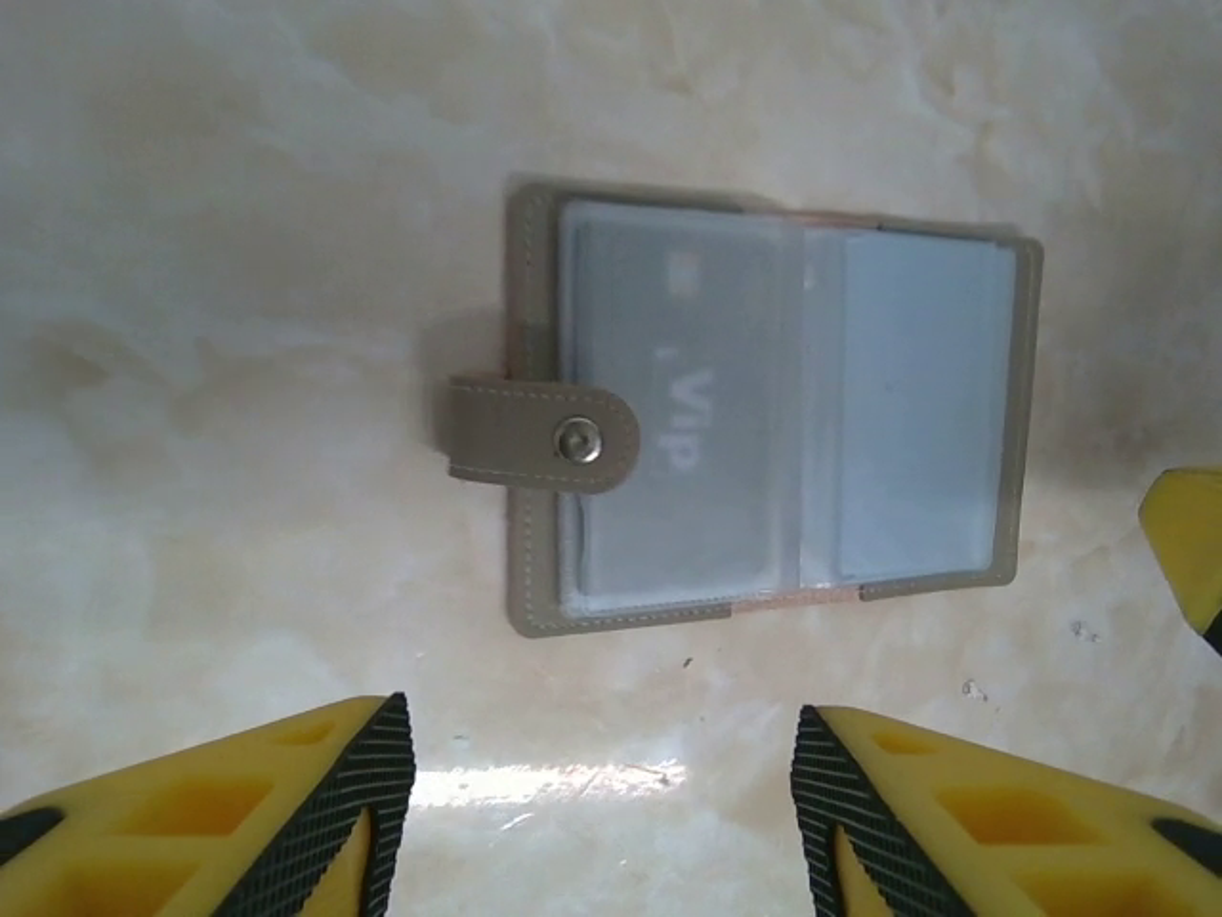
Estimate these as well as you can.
**Question:** Before the grasp: does the card holder at (760,405) fit within a 2 inches grip aperture? Format: JSON
**Answer:** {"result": false}

